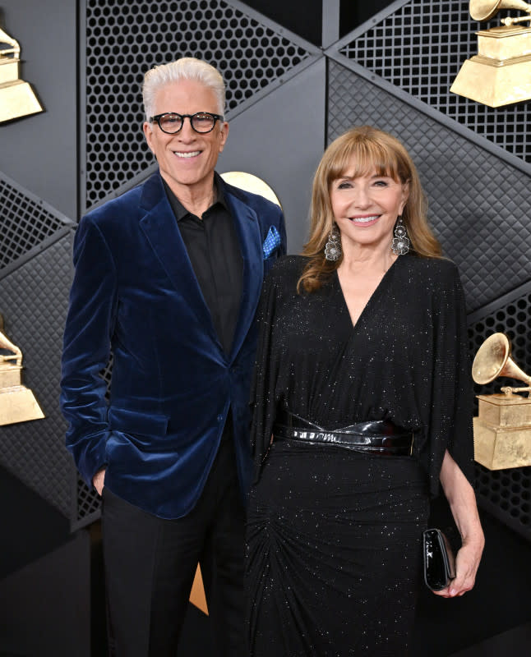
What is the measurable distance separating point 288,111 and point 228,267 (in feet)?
2.53

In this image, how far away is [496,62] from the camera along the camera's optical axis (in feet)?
7.41

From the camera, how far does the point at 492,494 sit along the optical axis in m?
2.56

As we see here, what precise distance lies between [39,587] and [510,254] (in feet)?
7.10

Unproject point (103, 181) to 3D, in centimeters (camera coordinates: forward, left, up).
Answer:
(284, 59, 53)

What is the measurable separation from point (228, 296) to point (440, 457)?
667 millimetres

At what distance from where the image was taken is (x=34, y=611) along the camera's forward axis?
10.1 ft

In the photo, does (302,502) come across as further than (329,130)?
No

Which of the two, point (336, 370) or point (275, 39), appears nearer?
point (336, 370)

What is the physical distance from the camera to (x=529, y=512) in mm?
2479

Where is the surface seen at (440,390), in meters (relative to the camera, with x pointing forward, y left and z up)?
(1.76, -0.39, -0.14)

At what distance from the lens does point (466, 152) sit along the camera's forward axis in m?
2.43

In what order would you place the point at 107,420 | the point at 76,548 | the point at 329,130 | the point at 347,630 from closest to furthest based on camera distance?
the point at 347,630
the point at 107,420
the point at 329,130
the point at 76,548

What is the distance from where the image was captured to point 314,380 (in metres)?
1.80

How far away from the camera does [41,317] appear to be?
2.96 metres

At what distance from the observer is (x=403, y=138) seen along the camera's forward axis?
8.10 feet

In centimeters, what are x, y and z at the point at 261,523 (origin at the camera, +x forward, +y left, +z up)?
(184, 1, -46)

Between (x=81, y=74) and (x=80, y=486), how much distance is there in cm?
150

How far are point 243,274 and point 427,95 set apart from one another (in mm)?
919

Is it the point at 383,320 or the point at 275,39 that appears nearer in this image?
the point at 383,320

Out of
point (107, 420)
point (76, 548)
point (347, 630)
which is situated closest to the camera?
point (347, 630)

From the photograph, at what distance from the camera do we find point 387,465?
1752mm

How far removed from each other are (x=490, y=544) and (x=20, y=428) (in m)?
1.77
